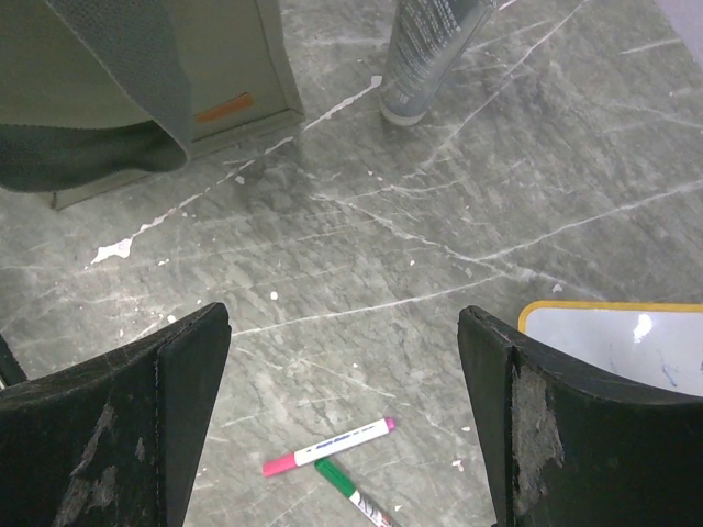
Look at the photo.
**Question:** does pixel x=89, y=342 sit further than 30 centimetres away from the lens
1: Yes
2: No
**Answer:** 1: Yes

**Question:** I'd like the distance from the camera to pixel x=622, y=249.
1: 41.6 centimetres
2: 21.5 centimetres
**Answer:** 1: 41.6 centimetres

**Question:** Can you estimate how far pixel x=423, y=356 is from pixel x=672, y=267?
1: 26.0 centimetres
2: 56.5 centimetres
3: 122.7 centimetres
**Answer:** 1: 26.0 centimetres

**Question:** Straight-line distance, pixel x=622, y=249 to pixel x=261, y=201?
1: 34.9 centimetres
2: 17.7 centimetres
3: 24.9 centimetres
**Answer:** 1: 34.9 centimetres

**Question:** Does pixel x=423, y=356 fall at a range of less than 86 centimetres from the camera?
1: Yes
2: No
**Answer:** 1: Yes

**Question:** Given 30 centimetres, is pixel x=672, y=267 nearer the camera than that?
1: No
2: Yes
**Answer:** 1: No

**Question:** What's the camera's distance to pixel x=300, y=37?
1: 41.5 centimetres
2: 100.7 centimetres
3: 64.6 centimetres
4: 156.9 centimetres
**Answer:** 1: 41.5 centimetres

